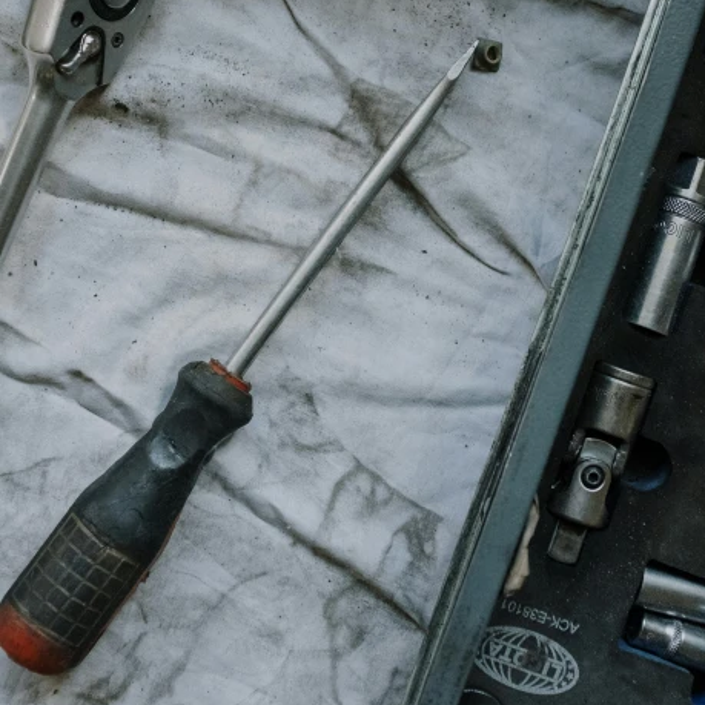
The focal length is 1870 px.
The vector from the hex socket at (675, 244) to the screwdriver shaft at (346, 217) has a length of eleven centimetres.
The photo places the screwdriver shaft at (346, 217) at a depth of sixty-three centimetres.
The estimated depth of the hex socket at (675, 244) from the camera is sixty centimetres.
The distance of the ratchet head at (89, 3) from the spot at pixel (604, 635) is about twenty-six centimetres.
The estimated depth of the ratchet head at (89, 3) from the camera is sixty-one centimetres.
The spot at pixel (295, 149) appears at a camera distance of sixty-five centimetres.
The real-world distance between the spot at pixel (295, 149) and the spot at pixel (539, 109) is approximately nine centimetres.
